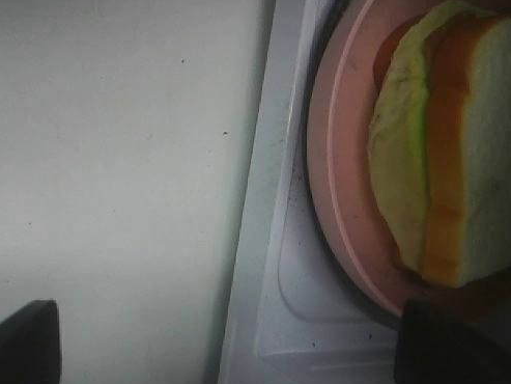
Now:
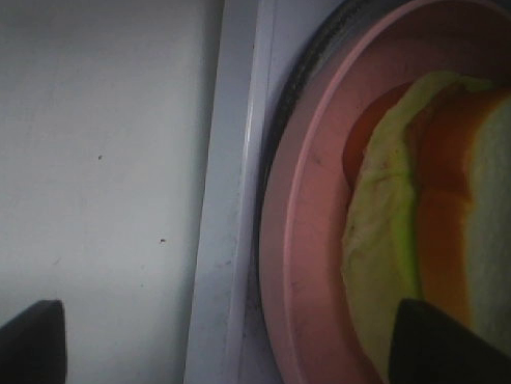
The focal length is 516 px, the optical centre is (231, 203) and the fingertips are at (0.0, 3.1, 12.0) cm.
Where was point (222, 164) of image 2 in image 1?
[278, 68]
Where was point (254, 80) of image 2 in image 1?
[308, 2]
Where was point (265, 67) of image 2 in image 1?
out of view
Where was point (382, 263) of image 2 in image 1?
[399, 145]
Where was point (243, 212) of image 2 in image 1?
[294, 102]
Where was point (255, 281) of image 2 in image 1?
[300, 158]
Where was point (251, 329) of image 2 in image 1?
[294, 195]
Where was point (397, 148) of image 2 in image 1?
[417, 57]
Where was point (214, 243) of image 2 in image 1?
[269, 128]
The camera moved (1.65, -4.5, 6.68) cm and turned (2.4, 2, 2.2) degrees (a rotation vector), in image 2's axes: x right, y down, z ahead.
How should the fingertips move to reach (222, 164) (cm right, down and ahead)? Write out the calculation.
Match in image 1: (278, 68)
Lens distortion: small
Without the rotation = (278, 68) rotated by (-2.4, -2, -2.2) degrees = (255, 90)
Parallax in y = 90 − 164 = -74 px
Pixels from centre = 90 − 203 = -113 px
Depth = (focal length × move down − pixels from centre × move ahead) ÷ parallax = (516 × (-4.5) − (-113) × 6.68) ÷ (-74) = (-2322 − (-754.84)) ÷ (-74) = -1567.16 ÷ (-74) = 21.2 cm
Right of the camera = (x − centre x) × depth ÷ focal length = (222 − 231) × 21.2 ÷ 516 = -0.4 cm
Down from the camera = (y − centre y) × depth ÷ focal length = (164 − 203) × 21.2 ÷ 516 = -1.6 cm
Offset = (right, down, depth) − fingertips = (-0.4, -1.6, 21.2) − (0.0, 3.1, 12.0) = (-0.4, -4.7, 9.2) cm
Between the fingers? no
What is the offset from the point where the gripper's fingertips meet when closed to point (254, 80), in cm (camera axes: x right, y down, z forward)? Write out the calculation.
Match in image 1: (308, 2)
Lens distortion: small
Without the rotation = (308, 2) rotated by (-2.4, -2, -2.2) degrees = (281, 25)
Parallax in y = 25 − 80 = -55 px
Pixels from centre = 25 − 203 = -178 px
Depth = (focal length × move down − pixels from centre × move ahead) ÷ parallax = (516 × (-4.5) − (-178) × 6.68) ÷ (-55) = (-2322 − (-1189.04)) ÷ (-55) = -1132.96 ÷ (-55) = 20.6 cm
Right of the camera = (x − centre x) × depth ÷ focal length = (254 − 231) × 20.6 ÷ 516 = 0.9 cm
Down from the camera = (y − centre y) × depth ÷ focal length = (80 − 203) × 20.6 ÷ 516 = -4.9 cm
Offset = (right, down, depth) − fingertips = (0.9, -4.9, 20.6) − (0.0, 3.1, 12.0) = (0.9, -8.0, 8.6) cm
Between the fingers? no
